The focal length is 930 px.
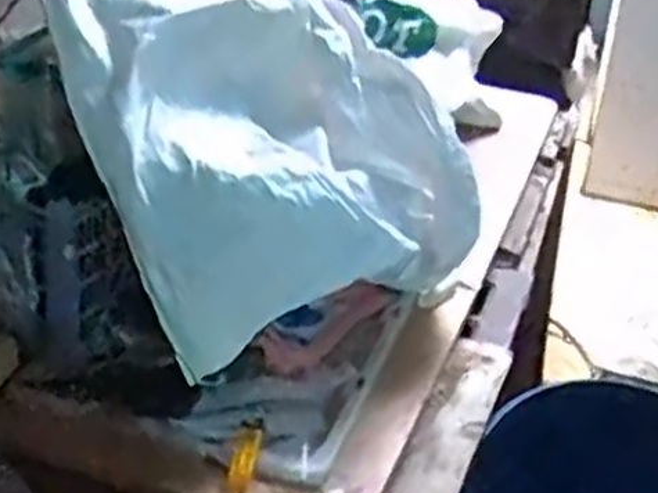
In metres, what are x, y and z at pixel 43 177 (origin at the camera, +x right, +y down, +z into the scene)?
(-0.290, -0.070, 0.936)

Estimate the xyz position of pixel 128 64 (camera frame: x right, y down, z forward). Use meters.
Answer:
(-0.203, -0.184, 0.929)

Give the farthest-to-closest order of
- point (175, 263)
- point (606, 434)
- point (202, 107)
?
1. point (606, 434)
2. point (202, 107)
3. point (175, 263)

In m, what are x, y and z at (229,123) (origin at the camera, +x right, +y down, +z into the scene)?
(-0.112, -0.138, 1.041)

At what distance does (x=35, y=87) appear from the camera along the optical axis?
0.955 m

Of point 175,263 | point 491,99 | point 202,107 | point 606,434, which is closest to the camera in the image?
point 175,263

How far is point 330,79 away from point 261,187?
0.256 metres

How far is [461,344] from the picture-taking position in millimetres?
1149

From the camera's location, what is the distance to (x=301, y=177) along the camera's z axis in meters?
0.967

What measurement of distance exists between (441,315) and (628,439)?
33.2 centimetres

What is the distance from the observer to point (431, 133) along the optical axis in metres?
1.108

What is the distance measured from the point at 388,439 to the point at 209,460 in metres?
0.182

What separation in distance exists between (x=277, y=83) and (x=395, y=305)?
1.009 feet

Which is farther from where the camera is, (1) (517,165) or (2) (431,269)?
(1) (517,165)

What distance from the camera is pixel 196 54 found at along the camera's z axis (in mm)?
1058

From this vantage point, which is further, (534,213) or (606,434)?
(534,213)

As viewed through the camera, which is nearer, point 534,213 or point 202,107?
point 202,107

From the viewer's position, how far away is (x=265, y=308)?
939 mm

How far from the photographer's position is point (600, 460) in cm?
129.3

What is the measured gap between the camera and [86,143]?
36.30 inches

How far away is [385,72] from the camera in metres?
1.112

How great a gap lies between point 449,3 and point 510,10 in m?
0.267

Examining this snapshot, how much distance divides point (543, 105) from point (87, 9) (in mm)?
1011
